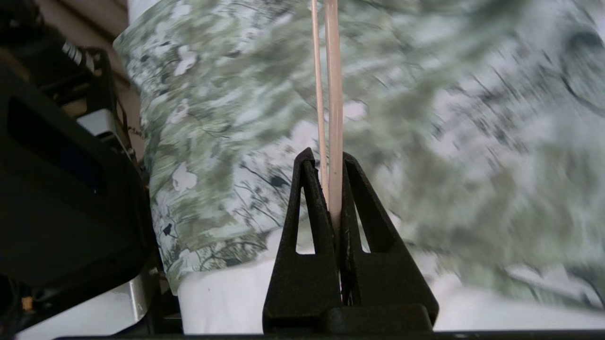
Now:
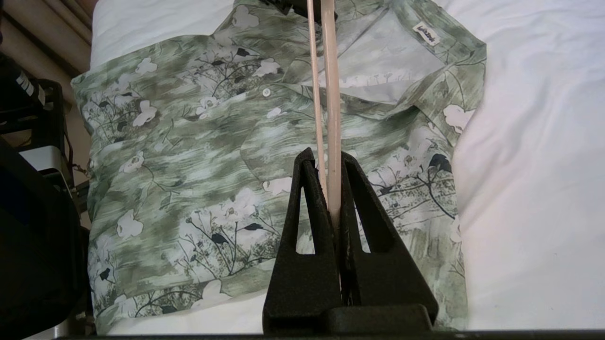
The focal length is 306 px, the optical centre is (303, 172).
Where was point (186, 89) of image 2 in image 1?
[223, 25]
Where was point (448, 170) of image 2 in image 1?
[602, 46]
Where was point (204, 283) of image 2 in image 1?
[267, 232]
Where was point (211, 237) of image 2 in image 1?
[270, 181]
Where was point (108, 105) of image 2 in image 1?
[149, 58]
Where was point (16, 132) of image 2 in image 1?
[73, 102]
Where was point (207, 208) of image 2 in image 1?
[261, 150]
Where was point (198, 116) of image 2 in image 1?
[240, 51]
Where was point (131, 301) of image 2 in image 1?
[194, 254]
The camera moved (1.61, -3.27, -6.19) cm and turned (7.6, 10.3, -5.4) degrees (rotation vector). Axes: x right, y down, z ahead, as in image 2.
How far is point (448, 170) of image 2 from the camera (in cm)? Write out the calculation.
In image 1: (602, 46)
Lens distortion: small
Without the rotation = (602, 46) rotated by (-7.6, -10.3, 5.4) degrees = (509, 126)
Shift in x = 509 − 448 = 61 px
Pixels from centre = 509 − 303 = 206 px
Depth = (focal length × move right − pixels from centre × move ahead) / shift = (306 × 1.61 − 206 × (-6.19)) / 61 = (492.66 − (-1275.14)) / 61 = 1767.8 / 61 = 29.0 cm
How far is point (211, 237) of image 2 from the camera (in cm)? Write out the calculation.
In image 1: (270, 181)
Lens distortion: small
Without the rotation = (270, 181) rotated by (-7.6, -10.3, 5.4) degrees = (209, 217)
Shift in y = 217 − 237 = -20 px
Pixels from centre = 217 − 172 = 45 px
Depth = (focal length × move down − pixels from centre × move ahead) / shift = (306 × (-3.27) − 45 × (-6.19)) / (-20) = (-1000.62 − (-278.55)) / (-20) = -722.07 / (-20) = 36.1 cm
